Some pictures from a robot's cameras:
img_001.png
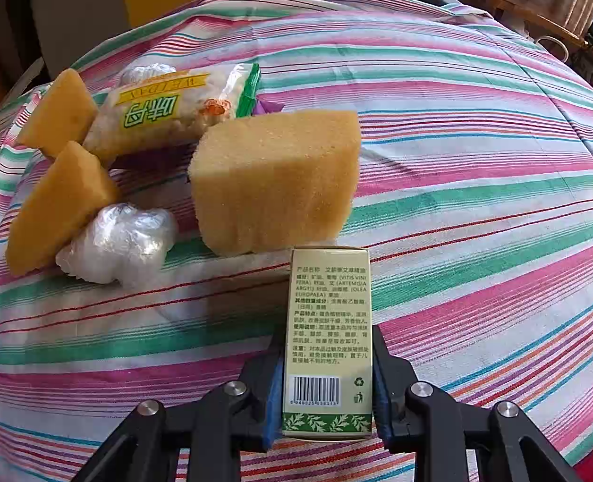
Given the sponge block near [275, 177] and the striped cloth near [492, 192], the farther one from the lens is the striped cloth.
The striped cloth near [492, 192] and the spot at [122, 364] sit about 23.7 cm from each other.
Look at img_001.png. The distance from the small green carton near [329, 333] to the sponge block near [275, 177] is 5.8 cm.
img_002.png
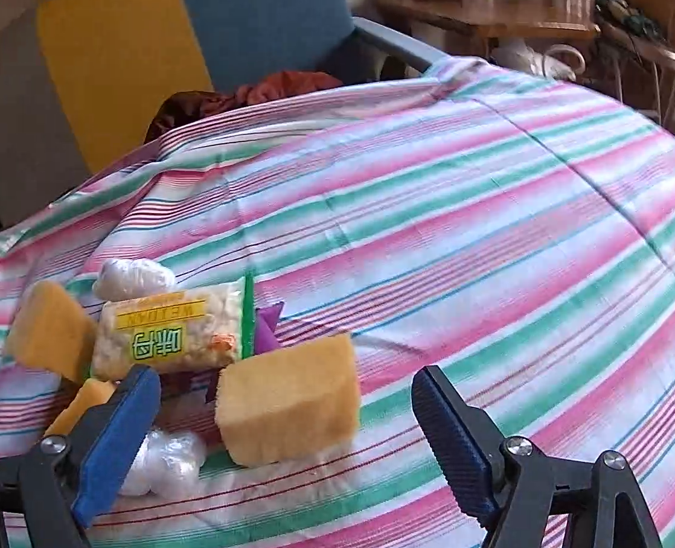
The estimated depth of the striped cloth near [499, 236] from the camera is 27.4 cm.
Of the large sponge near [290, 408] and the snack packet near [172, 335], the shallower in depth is the large sponge.
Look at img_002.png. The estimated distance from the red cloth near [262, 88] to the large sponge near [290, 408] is 53.4 cm.
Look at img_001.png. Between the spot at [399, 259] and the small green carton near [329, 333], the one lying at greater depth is the spot at [399, 259].
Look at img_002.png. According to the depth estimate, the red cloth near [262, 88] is 53.6 cm from the camera.
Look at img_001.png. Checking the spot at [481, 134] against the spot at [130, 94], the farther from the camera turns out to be the spot at [481, 134].
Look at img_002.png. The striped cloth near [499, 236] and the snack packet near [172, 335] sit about 24.3 cm from each other.
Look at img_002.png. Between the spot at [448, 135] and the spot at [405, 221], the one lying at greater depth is the spot at [448, 135].
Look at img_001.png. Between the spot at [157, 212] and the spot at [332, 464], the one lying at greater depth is the spot at [157, 212].
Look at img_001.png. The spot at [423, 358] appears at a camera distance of 11.4 cm.
